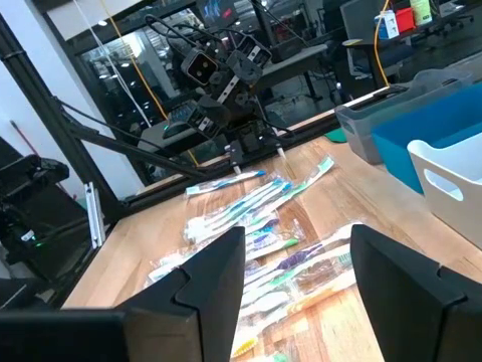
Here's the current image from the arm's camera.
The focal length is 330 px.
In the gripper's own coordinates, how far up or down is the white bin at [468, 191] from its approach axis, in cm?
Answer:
Down by 4.6cm.
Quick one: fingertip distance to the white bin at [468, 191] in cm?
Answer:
21.9cm.
